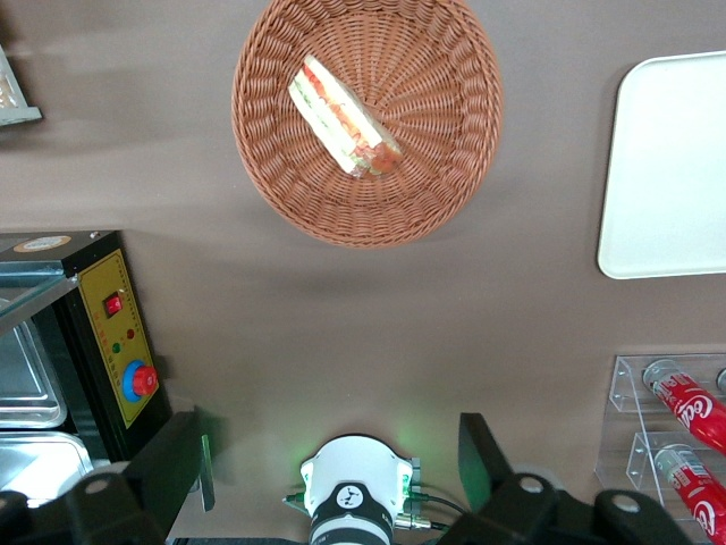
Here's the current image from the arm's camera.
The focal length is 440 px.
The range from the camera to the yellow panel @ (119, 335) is 0.600m.
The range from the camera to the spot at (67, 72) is 0.523m.
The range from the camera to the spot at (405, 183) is 0.548m.
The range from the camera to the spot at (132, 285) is 0.636m.
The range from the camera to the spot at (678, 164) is 0.528m.
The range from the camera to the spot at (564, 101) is 0.509m.
